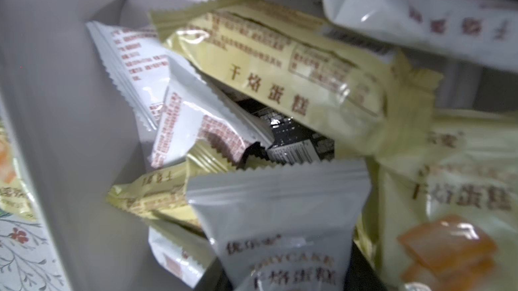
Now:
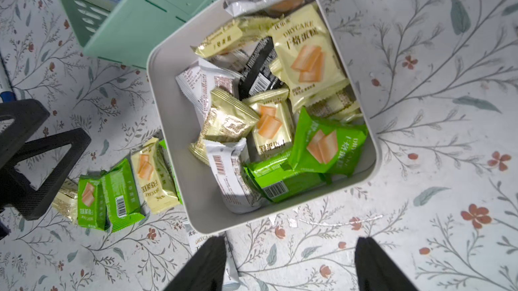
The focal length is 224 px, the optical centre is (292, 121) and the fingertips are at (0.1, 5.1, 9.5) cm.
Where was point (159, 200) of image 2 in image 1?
[29, 216]
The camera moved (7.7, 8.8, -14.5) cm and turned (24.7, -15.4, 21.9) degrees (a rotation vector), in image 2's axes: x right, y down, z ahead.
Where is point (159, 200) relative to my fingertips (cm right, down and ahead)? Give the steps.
Same point in image 1: (29, 216)
Lens distortion: small
Corrected for the turn = (29, 216) rotated by (-24.7, 15.4, -21.9) degrees = (142, 423)
Parallax in y = 423 − 200 = 223 px
Pixels from centre = 423 − 121 = 302 px
Depth = (focal length × move down − pixels from centre × move ahead) / parallax = (224 × 8.8 − 302 × (-14.5)) / 223 = (1971.2 − (-4379)) / 223 = 6350.2 / 223 = 28.5 cm
Right of the camera ≈ -16.9 cm
Down from the camera ≈ 9.5 cm
Offset = (right, down, depth) − fingertips = (-16.9, 9.5, 28.5) − (0.1, 5.1, 9.5) = (-17.0, 4.4, 19.0) cm
Between the fingers? no
